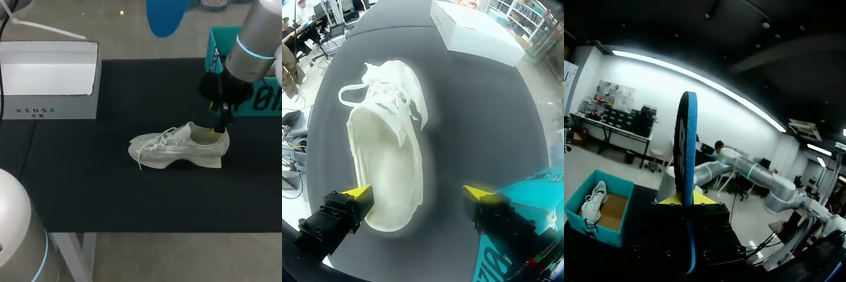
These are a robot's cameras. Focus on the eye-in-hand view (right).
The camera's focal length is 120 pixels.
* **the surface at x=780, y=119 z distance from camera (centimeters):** 385
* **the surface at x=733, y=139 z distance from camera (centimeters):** 376
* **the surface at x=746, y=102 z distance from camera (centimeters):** 322
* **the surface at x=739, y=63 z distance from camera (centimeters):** 221
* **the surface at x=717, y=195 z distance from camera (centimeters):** 285
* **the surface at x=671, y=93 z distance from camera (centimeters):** 287
